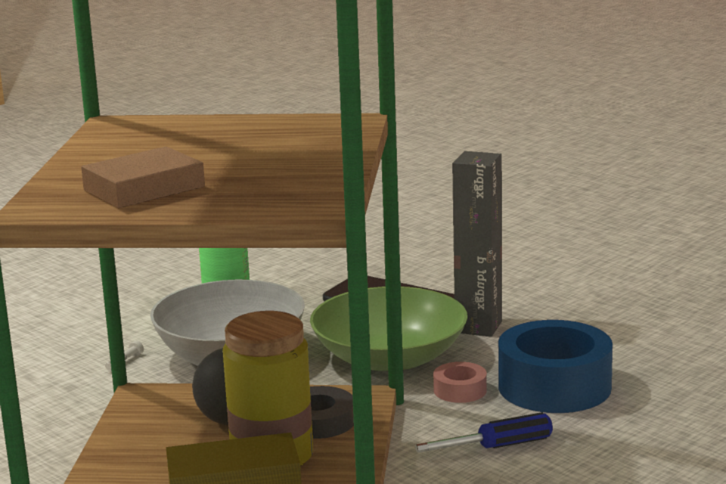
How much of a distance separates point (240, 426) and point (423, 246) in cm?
61.1

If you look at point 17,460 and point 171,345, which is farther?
point 171,345

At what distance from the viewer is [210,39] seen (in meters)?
2.929

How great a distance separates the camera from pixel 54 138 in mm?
2307

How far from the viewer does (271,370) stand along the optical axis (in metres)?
1.215

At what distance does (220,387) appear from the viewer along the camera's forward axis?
4.281ft

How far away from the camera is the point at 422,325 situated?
154.9cm

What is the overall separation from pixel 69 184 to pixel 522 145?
113.9 centimetres

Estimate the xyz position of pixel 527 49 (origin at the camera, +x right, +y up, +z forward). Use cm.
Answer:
(30.9, 36.2, 275.5)

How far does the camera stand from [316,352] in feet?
5.010

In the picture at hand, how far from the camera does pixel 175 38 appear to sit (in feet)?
9.689

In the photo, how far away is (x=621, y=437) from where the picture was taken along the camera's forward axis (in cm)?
133.3

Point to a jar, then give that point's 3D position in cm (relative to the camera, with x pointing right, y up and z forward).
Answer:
(268, 378), at (-7.8, -11.3, 121.8)

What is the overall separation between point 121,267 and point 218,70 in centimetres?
97.3

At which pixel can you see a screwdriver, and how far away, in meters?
[500, 433], 1.313 meters

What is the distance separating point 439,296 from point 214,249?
0.813ft

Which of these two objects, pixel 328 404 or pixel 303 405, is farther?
pixel 328 404

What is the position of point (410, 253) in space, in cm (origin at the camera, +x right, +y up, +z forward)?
(5.8, -1.4, 178.4)

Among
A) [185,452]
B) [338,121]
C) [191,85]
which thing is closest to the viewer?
[185,452]
